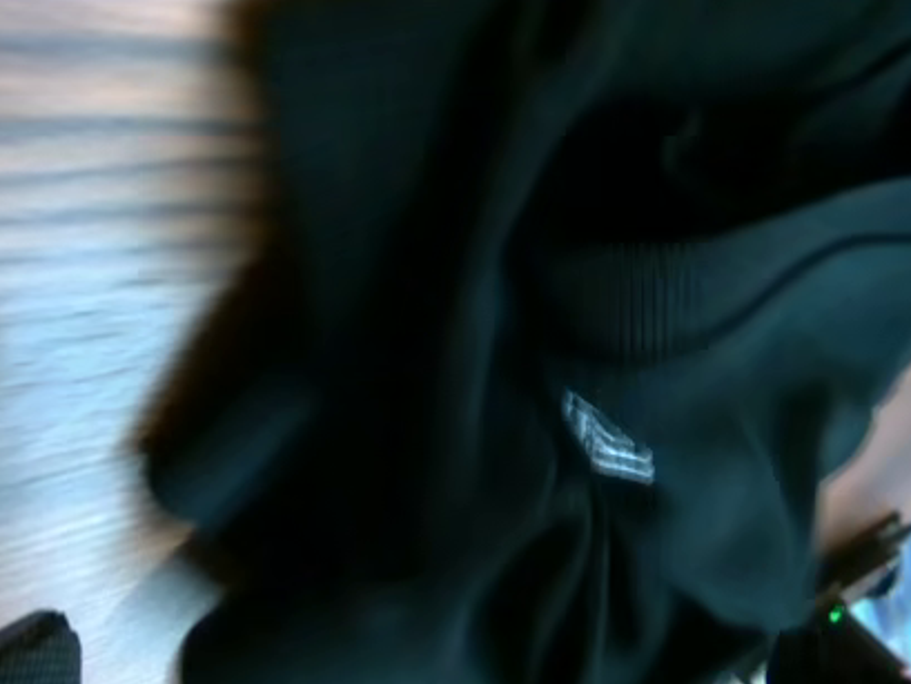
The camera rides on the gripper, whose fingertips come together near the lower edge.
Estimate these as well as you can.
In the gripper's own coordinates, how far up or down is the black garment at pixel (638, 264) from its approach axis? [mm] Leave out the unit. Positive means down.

-45

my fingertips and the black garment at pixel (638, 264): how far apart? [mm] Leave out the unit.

61

